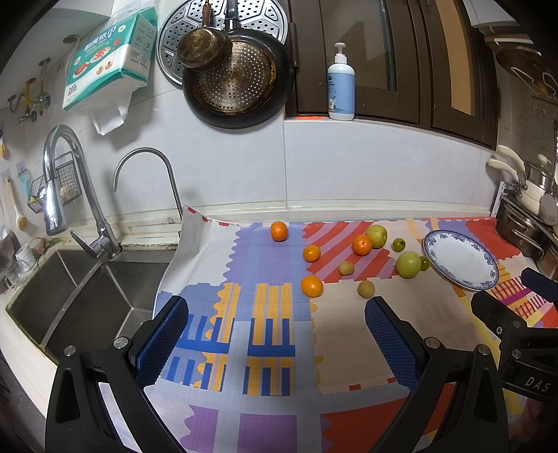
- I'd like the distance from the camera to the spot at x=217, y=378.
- about 21.5 cm
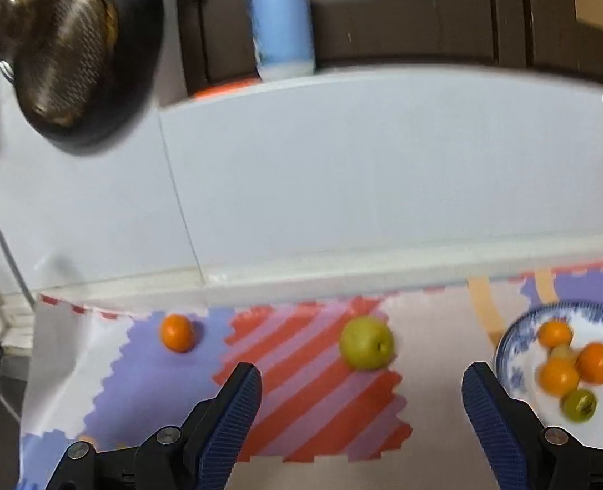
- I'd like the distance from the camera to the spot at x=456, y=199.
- about 33.0 cm
